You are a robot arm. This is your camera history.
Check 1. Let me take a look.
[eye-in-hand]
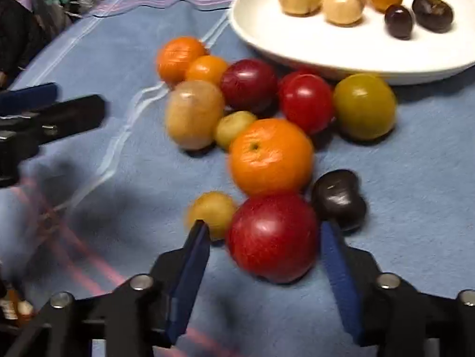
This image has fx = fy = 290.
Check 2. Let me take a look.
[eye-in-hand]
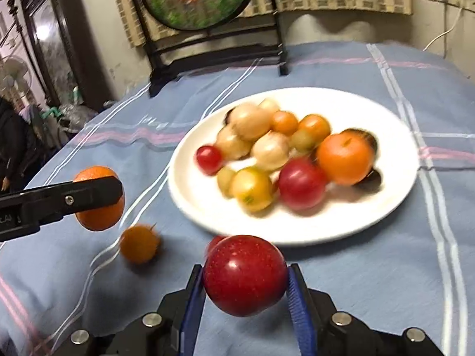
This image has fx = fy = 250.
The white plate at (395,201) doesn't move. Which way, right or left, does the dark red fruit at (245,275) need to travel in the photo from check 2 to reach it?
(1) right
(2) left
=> (1) right
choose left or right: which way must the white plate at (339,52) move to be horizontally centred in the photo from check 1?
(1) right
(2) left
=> (2) left
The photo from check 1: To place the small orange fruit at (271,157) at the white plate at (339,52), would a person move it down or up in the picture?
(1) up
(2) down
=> (1) up
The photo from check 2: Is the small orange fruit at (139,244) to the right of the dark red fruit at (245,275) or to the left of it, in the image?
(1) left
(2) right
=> (1) left
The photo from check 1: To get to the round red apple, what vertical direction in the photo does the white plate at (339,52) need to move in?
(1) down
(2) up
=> (1) down
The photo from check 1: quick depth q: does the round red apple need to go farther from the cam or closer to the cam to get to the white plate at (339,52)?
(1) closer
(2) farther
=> (2) farther
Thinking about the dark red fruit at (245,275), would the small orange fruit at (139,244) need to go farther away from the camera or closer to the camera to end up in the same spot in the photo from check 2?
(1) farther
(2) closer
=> (2) closer
